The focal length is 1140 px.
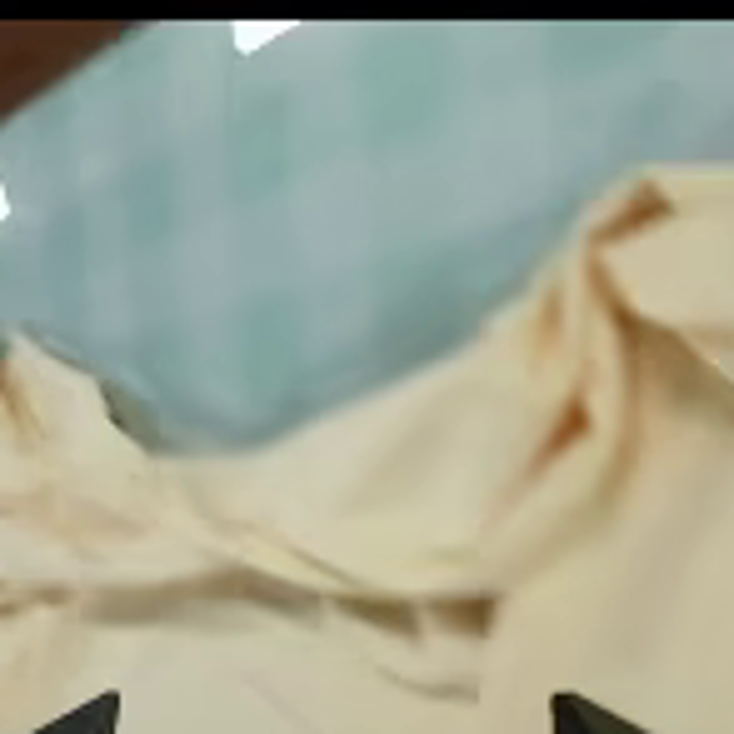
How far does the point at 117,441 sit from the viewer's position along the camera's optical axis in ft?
1.699

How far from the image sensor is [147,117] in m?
0.493

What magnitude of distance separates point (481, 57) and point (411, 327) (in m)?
0.085

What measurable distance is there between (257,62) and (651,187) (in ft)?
0.593

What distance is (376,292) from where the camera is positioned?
0.394 meters

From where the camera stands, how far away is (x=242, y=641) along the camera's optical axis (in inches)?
18.24

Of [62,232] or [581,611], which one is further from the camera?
[62,232]

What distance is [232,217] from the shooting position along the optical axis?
0.452 m

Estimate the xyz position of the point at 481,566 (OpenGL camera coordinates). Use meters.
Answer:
(0.036, -0.063, -0.357)

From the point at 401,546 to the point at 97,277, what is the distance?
0.226 meters

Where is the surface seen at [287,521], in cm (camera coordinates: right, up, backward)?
(-3.0, -5.8, -42.6)

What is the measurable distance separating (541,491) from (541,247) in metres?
0.072

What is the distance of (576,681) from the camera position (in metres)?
0.337

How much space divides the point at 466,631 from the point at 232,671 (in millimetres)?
138

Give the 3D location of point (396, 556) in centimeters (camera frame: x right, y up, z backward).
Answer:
(1.0, -6.4, -38.6)

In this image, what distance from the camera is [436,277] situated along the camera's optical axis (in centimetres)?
37.3

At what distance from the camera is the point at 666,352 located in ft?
1.029

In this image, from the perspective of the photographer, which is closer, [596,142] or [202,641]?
[596,142]

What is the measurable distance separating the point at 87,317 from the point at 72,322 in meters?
0.015

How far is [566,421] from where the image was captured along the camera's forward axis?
333 mm

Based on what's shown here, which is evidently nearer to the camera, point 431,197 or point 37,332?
point 431,197
